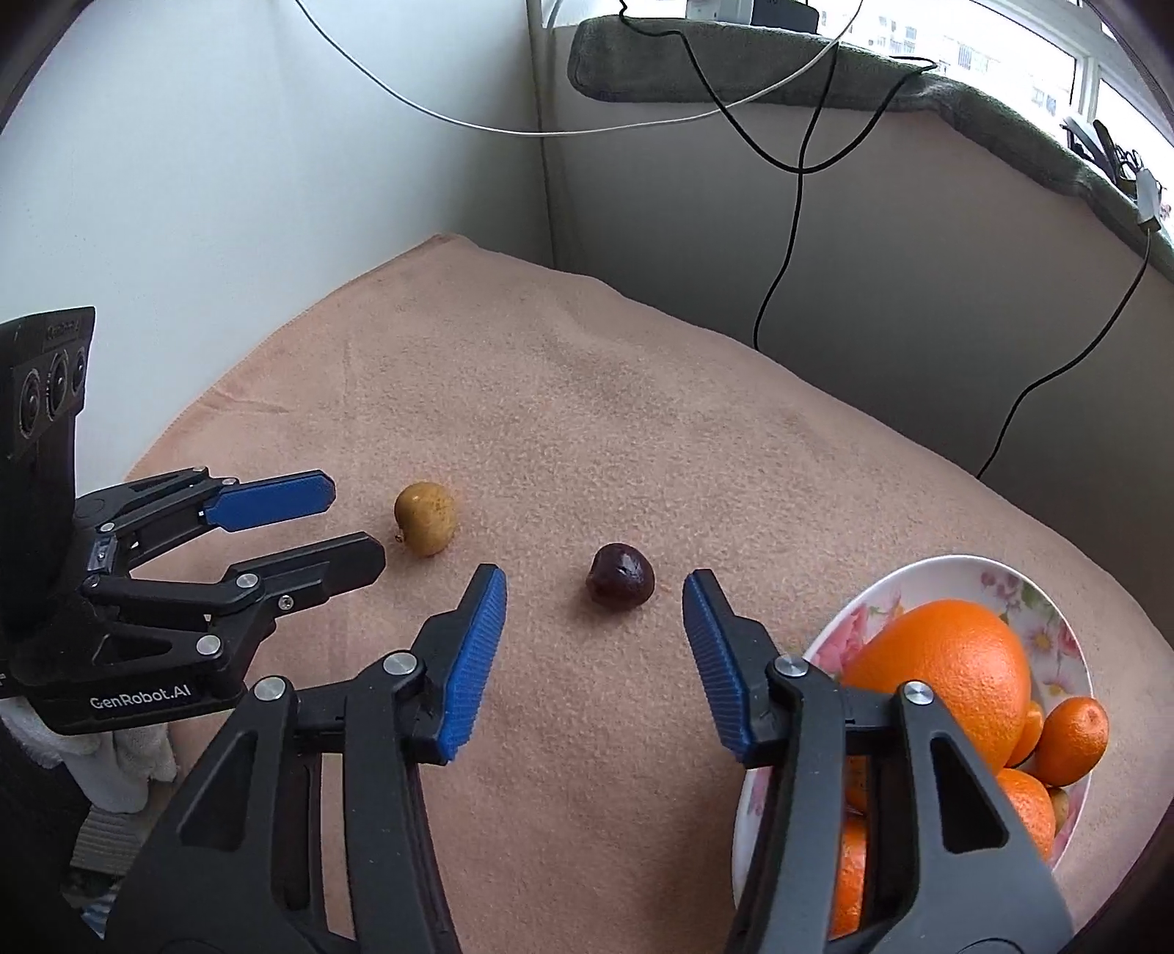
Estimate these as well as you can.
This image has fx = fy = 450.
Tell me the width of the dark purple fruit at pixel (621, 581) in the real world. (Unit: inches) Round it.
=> 1 inch
